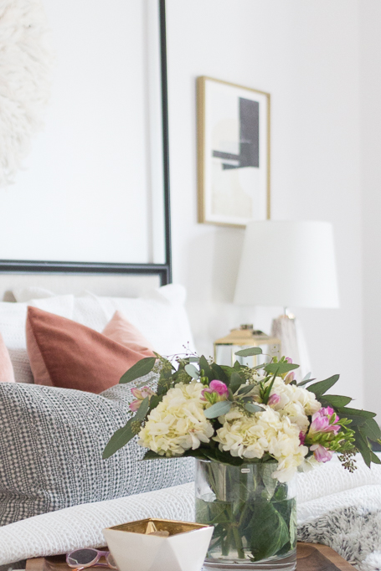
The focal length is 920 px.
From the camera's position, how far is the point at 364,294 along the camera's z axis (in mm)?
4083

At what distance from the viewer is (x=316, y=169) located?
3.85 meters

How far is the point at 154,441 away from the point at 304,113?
2.77 metres

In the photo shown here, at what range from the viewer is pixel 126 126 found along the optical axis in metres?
3.01

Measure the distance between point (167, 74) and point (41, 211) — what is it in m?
0.70

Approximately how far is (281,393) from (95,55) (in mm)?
1910

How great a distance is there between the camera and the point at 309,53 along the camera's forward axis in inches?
150

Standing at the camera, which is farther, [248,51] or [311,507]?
[248,51]

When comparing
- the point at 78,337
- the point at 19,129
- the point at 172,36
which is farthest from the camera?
the point at 172,36

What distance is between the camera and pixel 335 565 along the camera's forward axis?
1.27 meters

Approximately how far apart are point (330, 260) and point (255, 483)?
2020 mm

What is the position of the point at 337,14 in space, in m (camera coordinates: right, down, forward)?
(0.61, -1.13, 3.98)

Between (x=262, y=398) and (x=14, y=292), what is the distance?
54.0 inches

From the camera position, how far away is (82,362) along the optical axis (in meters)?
1.92

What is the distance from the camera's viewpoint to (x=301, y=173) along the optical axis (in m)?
3.77

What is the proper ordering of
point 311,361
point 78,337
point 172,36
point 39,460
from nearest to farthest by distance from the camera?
1. point 39,460
2. point 78,337
3. point 172,36
4. point 311,361

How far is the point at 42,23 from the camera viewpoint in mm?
2574

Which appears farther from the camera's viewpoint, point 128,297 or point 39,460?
point 128,297

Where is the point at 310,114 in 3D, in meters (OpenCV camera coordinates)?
(0.48, -0.69, 3.82)

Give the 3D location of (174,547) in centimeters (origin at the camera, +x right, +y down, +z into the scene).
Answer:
(-2, 32, 111)

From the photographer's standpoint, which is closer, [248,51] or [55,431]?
[55,431]

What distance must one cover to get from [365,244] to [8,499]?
2.79 metres

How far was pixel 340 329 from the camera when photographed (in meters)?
3.94
